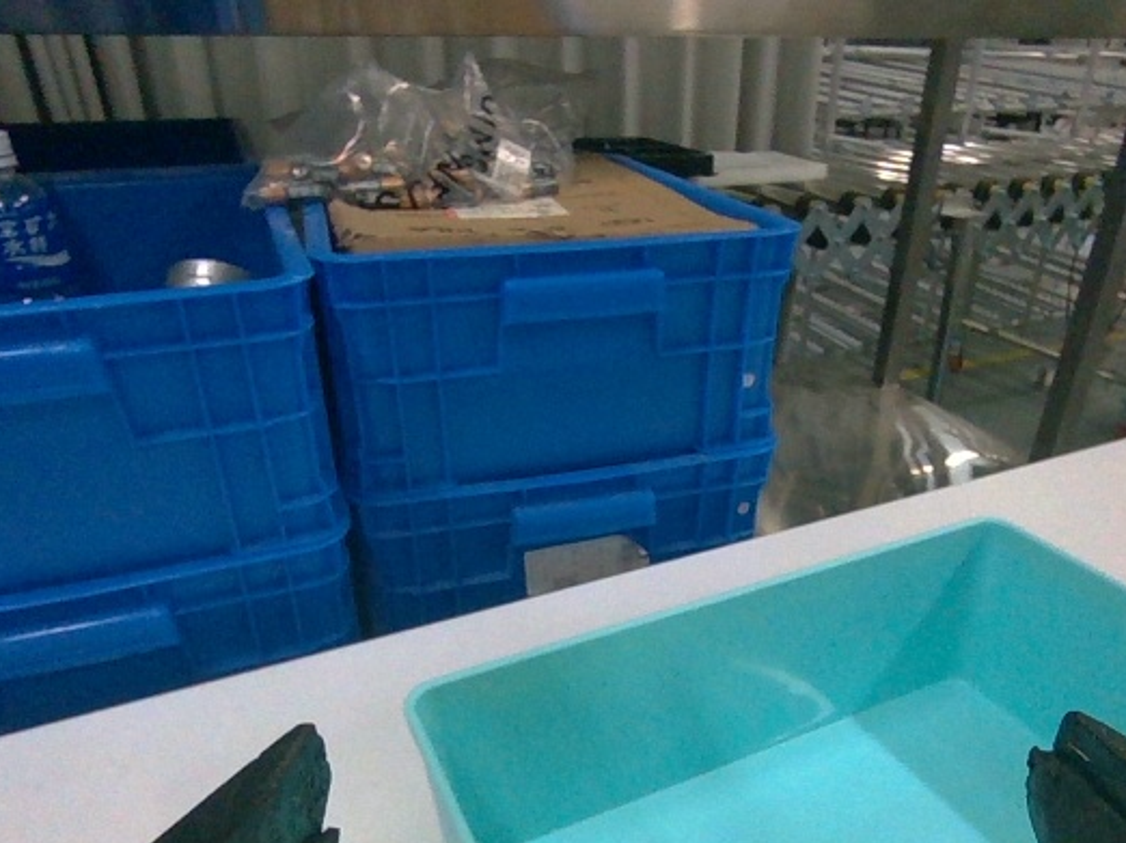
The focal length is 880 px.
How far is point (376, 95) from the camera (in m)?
0.676
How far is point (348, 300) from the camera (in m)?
0.513
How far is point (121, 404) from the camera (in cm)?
45.1
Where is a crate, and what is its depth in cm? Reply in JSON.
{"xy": [520, 361], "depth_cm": 56.3}
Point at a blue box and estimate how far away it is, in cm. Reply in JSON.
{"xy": [22, 658], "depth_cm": 48.1}
